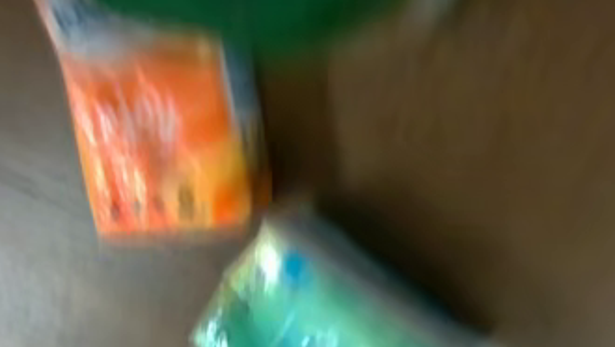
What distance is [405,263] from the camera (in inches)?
6.95

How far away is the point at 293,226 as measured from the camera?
16.5 centimetres

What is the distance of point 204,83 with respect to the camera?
0.16 metres

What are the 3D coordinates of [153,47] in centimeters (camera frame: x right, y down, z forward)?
(-4.0, -3.3, 16.4)

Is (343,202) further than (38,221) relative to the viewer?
No

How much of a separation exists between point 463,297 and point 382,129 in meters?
0.05

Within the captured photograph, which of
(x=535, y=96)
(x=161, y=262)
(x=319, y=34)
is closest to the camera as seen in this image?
(x=319, y=34)

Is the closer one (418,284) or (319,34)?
(319,34)

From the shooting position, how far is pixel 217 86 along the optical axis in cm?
16.4

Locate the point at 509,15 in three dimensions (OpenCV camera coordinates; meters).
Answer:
(0.051, -0.039, 0.156)

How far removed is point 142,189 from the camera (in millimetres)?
172

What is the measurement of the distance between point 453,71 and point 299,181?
55 millimetres

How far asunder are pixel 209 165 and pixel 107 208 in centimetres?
3.7

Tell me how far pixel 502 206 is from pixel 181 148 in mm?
89

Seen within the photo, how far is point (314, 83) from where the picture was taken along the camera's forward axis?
6.97 inches

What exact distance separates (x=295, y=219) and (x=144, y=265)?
0.213ft

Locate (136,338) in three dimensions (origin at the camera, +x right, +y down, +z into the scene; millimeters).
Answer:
(-62, 60, 217)

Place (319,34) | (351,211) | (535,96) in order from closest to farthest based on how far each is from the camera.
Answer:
(319,34) → (535,96) → (351,211)

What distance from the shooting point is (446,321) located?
0.17 meters

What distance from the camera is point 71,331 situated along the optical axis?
0.23 metres

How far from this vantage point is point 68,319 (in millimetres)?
227

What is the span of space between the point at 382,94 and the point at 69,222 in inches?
4.83
